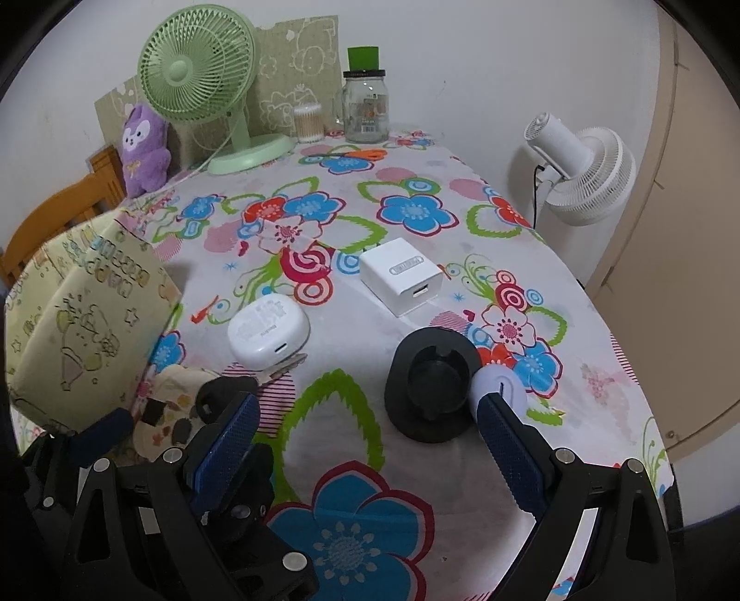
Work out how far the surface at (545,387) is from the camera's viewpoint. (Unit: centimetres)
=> about 14.7 cm
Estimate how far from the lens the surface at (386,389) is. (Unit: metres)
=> about 0.154 m
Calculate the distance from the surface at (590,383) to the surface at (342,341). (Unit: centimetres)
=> about 17.2 cm
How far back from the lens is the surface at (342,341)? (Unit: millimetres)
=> about 178 mm
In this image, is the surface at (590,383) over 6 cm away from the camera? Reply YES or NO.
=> YES
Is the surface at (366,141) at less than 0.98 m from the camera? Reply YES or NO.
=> YES
